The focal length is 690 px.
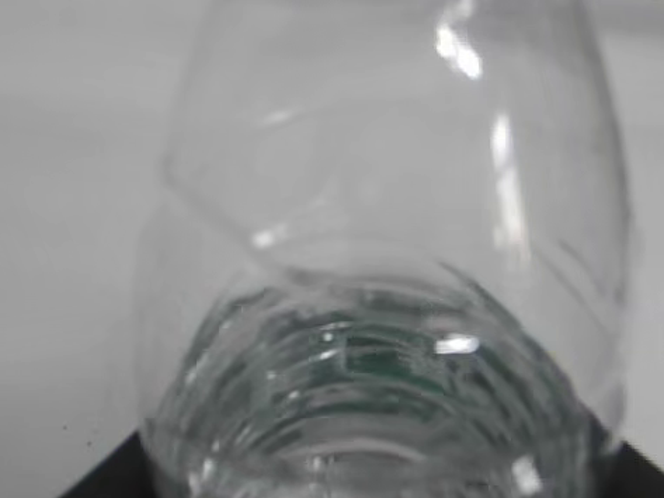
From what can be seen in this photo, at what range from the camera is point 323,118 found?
0.38 m

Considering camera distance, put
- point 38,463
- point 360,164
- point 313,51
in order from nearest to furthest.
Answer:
point 38,463, point 360,164, point 313,51

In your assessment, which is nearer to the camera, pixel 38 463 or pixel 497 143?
pixel 38 463

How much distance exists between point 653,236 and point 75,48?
36.5cm

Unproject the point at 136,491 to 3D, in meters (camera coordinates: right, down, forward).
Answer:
(-0.024, 0.030, 0.088)

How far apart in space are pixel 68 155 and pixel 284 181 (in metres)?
0.11

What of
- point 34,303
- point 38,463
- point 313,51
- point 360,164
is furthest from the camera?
point 313,51

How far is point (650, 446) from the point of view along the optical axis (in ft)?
0.68

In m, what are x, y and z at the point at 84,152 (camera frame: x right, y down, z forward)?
(-0.122, -0.048, 0.346)

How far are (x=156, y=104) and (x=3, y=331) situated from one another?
0.19 meters

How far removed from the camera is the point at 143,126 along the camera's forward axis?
0.37 m

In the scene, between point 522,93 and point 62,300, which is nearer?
point 62,300

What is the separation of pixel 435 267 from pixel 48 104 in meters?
0.24

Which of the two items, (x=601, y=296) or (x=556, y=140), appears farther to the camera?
(x=556, y=140)

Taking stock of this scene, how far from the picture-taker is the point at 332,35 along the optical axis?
1.535 feet

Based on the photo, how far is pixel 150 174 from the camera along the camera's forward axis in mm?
333

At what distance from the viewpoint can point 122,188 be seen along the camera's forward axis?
0.32 meters

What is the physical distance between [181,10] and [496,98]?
25.8 centimetres

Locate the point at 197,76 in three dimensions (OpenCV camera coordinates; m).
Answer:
(-0.082, -0.105, 0.421)

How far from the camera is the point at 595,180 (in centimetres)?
34.5

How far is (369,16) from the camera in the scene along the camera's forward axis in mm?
501

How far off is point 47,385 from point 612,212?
25.1cm

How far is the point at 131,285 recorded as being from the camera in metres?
0.27
